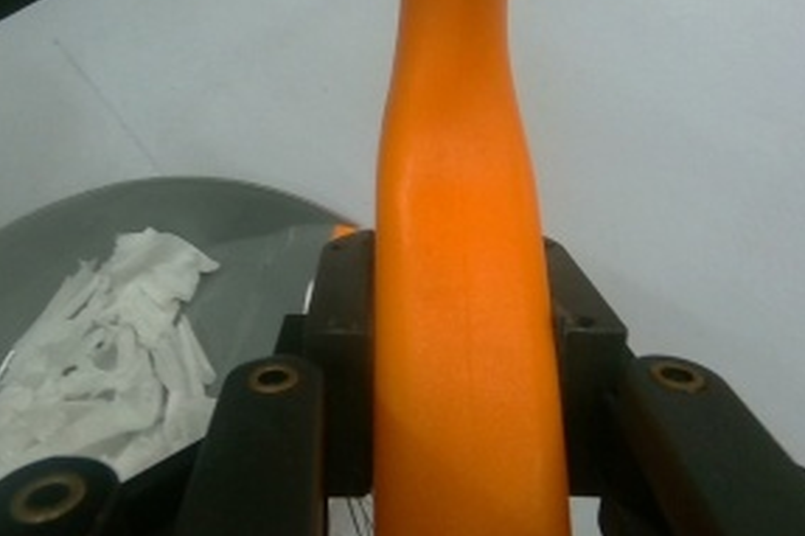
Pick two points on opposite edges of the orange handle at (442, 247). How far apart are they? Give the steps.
Physical span ≈ 2.2 cm
Edge pixels: (377, 249), (540, 245)
Span in the image = √((540 − 377)² + (249 − 245)²) = 163 px
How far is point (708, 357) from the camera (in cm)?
19.1
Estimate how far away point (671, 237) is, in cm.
21.5
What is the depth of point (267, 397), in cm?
6.8
